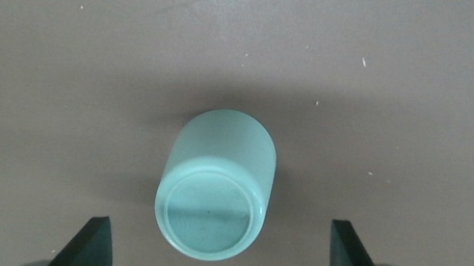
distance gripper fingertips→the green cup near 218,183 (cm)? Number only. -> 2.5
